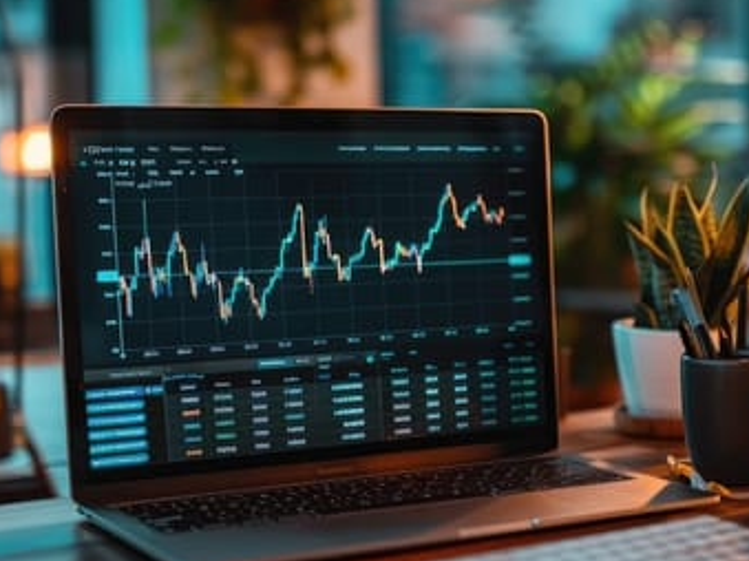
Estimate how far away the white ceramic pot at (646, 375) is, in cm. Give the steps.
Edges: (632, 319), (632, 416)
Actual size ~ 9.9 cm
Size in pixels = 416 - 319 = 97 px
Focal length ~ 1430 px
Distance = focal length * actual size / size in pixels = 1430 * 9.9 / 97 = 145.9 cm
